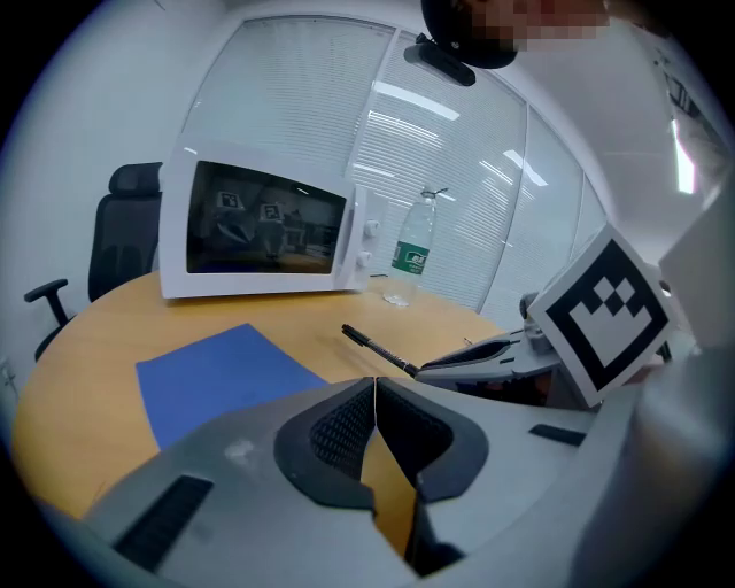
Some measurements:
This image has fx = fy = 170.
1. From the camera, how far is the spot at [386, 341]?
27 centimeters from the camera.
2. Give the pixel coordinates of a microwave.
[258, 236]
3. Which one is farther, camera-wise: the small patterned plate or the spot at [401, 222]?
I'd need a view that shows the small patterned plate, and this one doesn't.
